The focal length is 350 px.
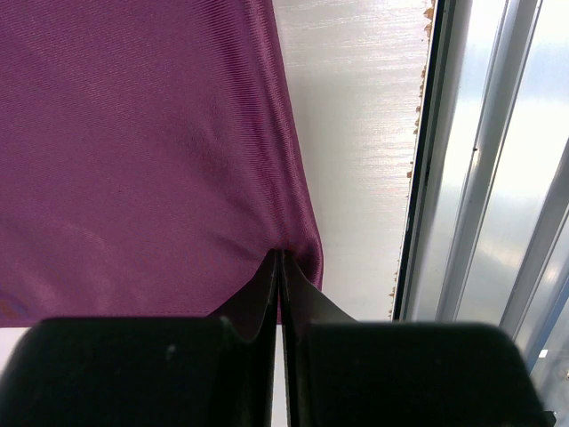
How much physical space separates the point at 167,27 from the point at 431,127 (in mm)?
90

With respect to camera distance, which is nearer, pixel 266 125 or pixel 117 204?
pixel 266 125

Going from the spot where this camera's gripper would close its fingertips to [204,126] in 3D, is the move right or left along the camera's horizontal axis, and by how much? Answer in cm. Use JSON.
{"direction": "left", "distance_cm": 2.5}

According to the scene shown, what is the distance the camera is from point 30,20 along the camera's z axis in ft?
0.354

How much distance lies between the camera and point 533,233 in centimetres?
13.5

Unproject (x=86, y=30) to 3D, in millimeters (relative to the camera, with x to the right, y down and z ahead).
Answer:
(-62, -58, 108)

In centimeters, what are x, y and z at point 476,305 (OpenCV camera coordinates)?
(8.7, 4.1, 15.7)

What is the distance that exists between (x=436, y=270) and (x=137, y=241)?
130mm

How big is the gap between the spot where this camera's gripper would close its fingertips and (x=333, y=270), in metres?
0.026

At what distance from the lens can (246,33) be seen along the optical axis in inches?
4.06

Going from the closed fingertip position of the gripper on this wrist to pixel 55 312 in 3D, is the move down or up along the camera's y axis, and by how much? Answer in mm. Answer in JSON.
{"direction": "down", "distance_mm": 32}

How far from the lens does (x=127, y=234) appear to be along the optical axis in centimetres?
15.0

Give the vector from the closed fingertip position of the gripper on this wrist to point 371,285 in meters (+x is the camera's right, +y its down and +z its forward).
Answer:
(0.042, 0.013, 0.007)

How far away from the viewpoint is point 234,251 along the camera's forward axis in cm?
14.9

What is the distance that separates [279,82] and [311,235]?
0.059m

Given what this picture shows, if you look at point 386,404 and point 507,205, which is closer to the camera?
point 386,404

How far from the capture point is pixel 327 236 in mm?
144

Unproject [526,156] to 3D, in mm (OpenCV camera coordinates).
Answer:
(83, -20, 119)

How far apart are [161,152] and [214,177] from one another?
0.021m

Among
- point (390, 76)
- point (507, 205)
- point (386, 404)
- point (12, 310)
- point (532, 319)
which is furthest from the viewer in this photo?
point (12, 310)

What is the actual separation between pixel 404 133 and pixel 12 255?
17.8 cm

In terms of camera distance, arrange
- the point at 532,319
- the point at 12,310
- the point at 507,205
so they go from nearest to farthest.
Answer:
the point at 507,205, the point at 532,319, the point at 12,310

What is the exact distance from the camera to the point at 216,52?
0.353 feet

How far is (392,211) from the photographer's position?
13.5 cm

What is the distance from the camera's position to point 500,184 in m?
0.125

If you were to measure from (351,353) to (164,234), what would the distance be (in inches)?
5.12

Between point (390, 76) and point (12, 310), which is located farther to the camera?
point (12, 310)
